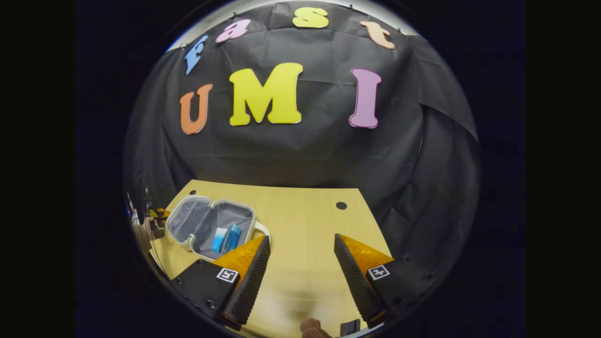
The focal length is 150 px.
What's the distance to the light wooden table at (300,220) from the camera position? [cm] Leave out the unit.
62.3
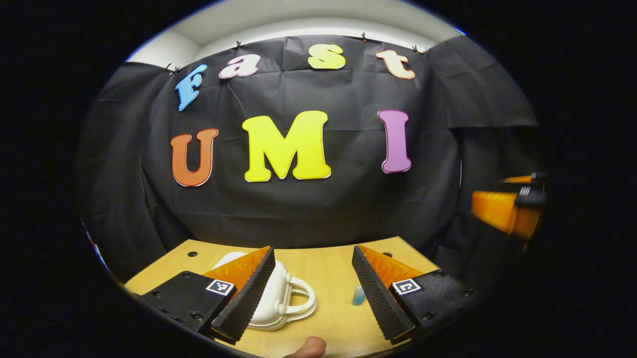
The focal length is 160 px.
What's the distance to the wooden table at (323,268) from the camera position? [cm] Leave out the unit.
44.7
